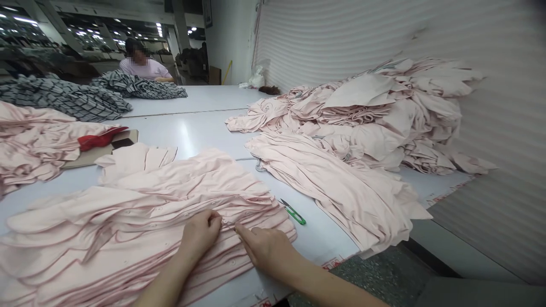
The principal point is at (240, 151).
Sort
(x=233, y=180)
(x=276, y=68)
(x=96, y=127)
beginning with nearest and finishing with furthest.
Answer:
(x=233, y=180) < (x=96, y=127) < (x=276, y=68)

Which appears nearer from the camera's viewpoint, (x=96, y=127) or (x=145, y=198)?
(x=145, y=198)

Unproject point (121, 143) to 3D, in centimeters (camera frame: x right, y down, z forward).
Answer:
(-59.5, -5.3, 66.8)

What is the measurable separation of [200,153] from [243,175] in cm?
23.6

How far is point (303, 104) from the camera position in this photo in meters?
0.734

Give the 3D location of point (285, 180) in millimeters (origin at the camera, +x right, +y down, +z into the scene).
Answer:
(168, 143, 495)

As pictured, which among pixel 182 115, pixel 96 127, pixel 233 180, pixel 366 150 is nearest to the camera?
pixel 233 180

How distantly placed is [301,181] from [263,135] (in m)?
0.346

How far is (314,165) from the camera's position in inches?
19.50

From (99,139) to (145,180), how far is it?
49.9cm

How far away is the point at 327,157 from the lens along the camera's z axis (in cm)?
49.7

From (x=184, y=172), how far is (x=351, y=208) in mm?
536

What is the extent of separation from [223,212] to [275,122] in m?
0.720

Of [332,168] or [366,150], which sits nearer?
[332,168]

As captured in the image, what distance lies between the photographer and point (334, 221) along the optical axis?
0.390 metres

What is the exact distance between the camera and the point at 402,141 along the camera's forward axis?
525 mm

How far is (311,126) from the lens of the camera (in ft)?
2.487

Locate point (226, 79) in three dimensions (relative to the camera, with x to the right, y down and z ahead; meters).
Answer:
(-0.276, -1.863, 2.564)

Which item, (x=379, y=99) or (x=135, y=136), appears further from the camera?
(x=135, y=136)

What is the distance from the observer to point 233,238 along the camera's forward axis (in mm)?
321

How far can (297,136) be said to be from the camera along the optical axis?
23.08 inches

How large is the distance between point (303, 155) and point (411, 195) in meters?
0.416

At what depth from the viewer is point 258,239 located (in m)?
0.246
